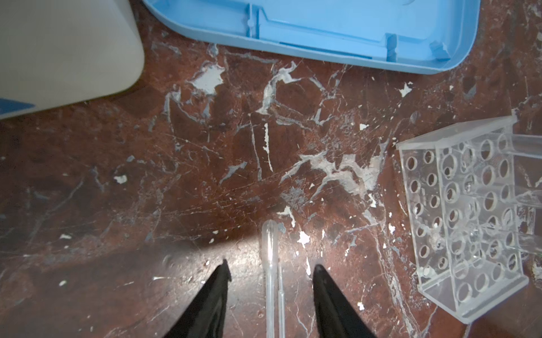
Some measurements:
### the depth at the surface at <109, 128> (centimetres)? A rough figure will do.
That's 11 cm.

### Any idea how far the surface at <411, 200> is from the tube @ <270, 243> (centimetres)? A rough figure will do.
roughly 13 cm

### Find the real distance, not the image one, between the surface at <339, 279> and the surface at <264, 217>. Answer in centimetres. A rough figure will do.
Around 8 cm.

